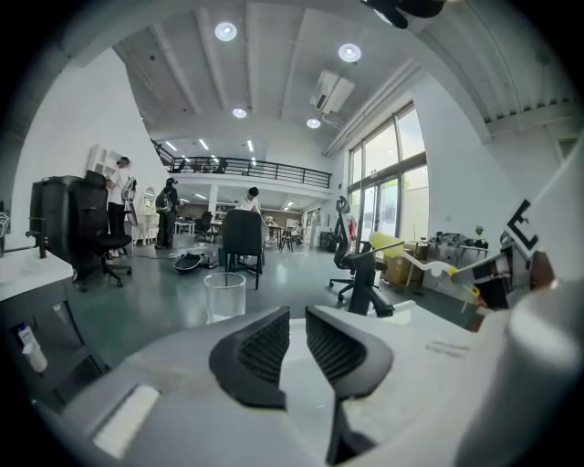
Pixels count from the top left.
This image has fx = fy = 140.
### What is the depth value of the railed mezzanine at <247, 169>? Tell me briefly.
Around 5.55 meters.

### Find the distance between the spot at pixel <416, 297> and the railed mezzanine at <247, 169>. Tell me briefly.
About 6.82 meters apart.

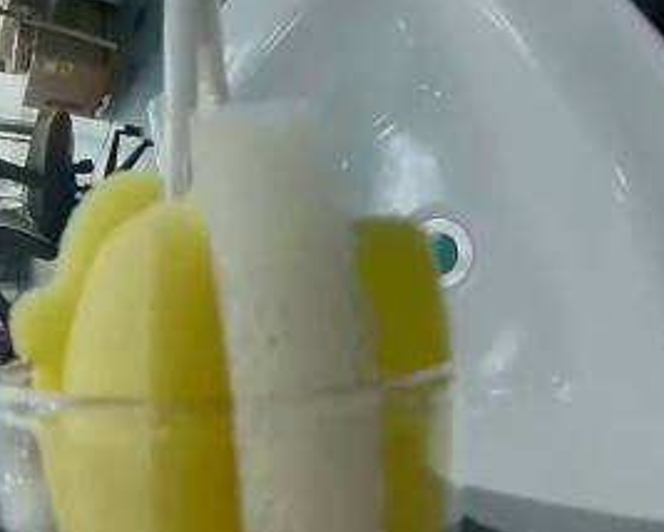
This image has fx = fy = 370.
### What is the depth value of the spot at pixel <147, 13>? Tell me briefly.
Around 1.61 meters.

### Find the distance between the spot at pixel <414, 185> and the spot at pixel <468, 210>. Tell me briefly.
About 0.05 meters apart.

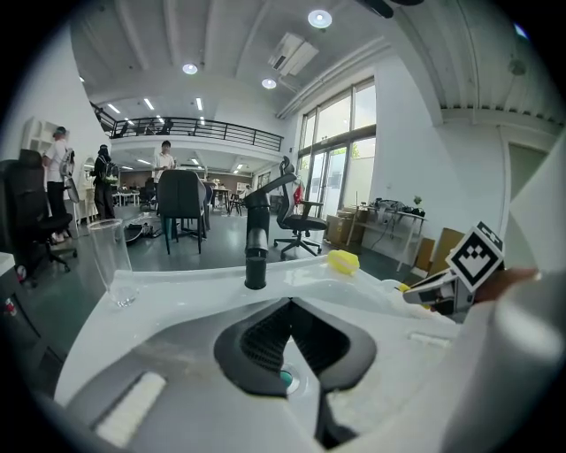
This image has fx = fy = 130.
### What is the depth value of the spot at pixel <277, 234>? Tell me briefly.
Around 2.38 meters.

### Find the distance between the spot at pixel <350, 235> and the spot at pixel <363, 283>. Tell me briefly.
About 2.12 meters apart.

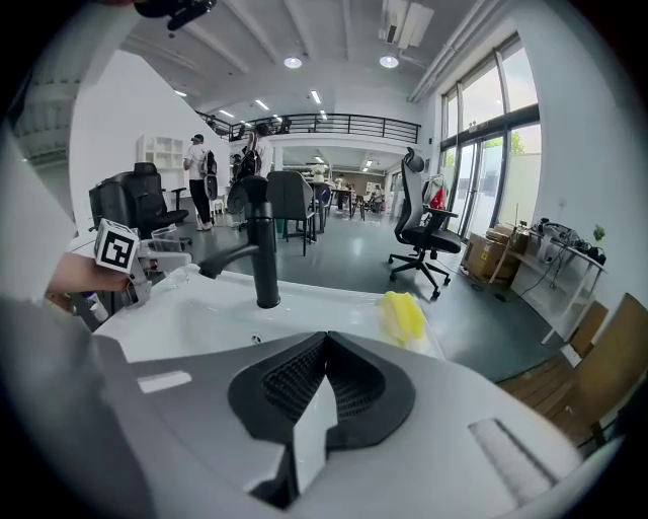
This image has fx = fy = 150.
### What is the depth value of the yellow brush at <402, 316>? Tell me briefly.
Around 0.21 meters.

### Find the distance between the yellow brush at <402, 316> and the faucet at <266, 253>. Tell me briefly.
About 0.23 meters apart.

